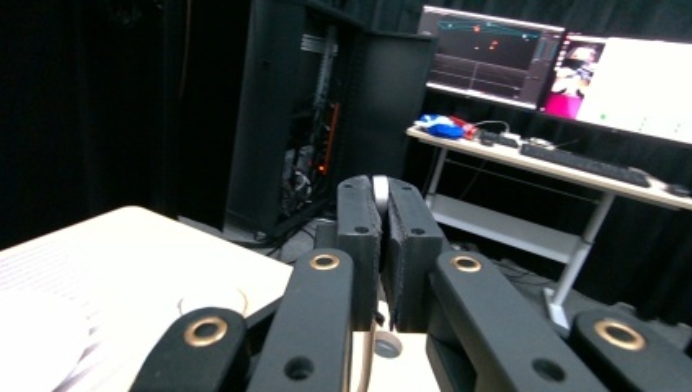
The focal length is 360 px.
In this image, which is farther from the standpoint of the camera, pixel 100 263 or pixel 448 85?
pixel 448 85

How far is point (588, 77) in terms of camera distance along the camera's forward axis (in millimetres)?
1436

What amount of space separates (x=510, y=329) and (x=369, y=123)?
72.51 inches

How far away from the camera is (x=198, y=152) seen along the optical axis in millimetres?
1522

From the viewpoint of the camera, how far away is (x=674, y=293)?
1723 mm

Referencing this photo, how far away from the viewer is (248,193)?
1.703m

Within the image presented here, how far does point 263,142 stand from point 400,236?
1.582m

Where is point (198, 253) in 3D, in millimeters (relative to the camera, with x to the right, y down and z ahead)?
(-244, 97, 589)

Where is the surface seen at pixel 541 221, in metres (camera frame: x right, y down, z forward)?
(1.002, 0.130, 1.805)

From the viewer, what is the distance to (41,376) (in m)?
0.344

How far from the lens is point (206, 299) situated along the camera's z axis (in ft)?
1.621

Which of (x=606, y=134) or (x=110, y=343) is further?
(x=606, y=134)

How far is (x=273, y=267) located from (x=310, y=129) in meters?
1.522

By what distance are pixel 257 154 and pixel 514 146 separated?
112.1 cm

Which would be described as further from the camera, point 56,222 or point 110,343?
point 56,222

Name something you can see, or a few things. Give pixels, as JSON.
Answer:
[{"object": "thin silver utensil", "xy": [377, 190]}]

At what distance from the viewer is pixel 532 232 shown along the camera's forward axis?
1.725m

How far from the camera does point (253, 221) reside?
1.753 m
